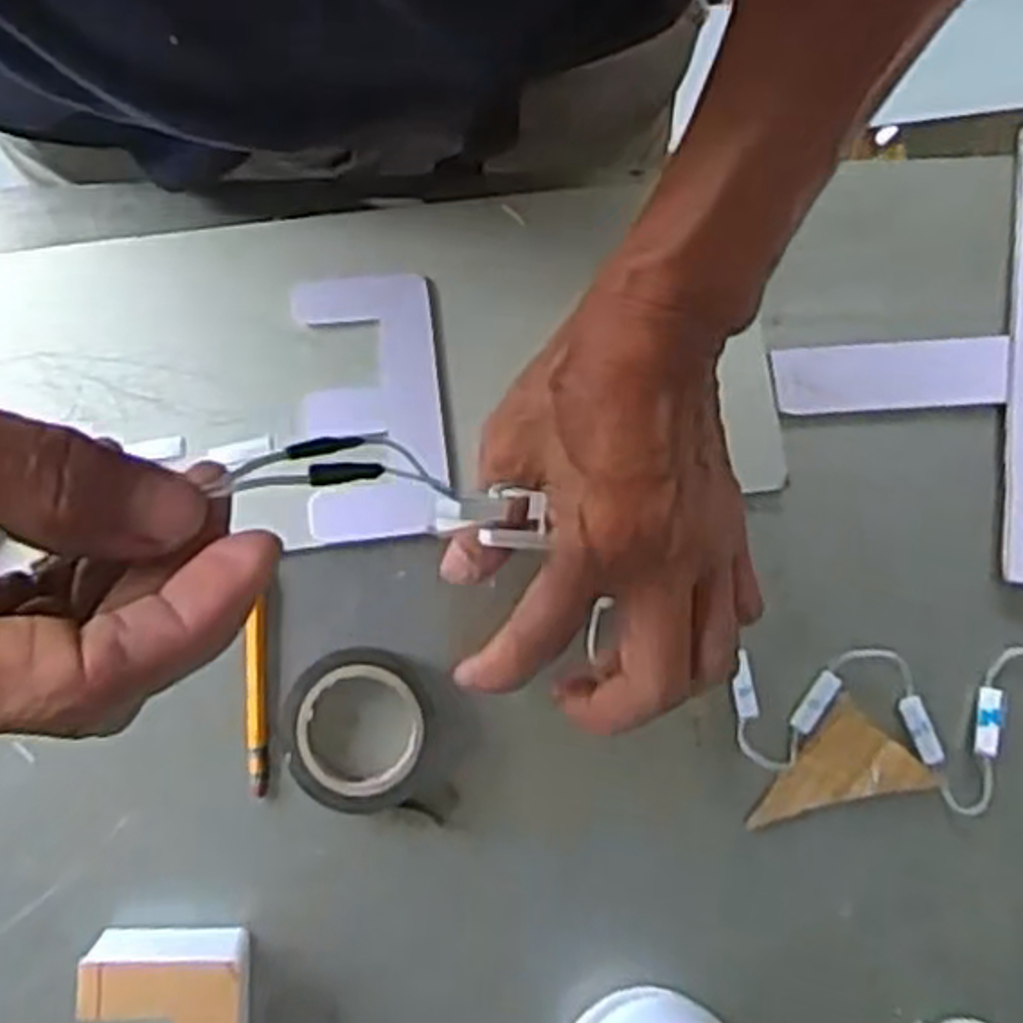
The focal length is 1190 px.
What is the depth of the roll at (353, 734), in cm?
46.2
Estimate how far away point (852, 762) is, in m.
0.465
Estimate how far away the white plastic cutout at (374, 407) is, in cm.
49.2
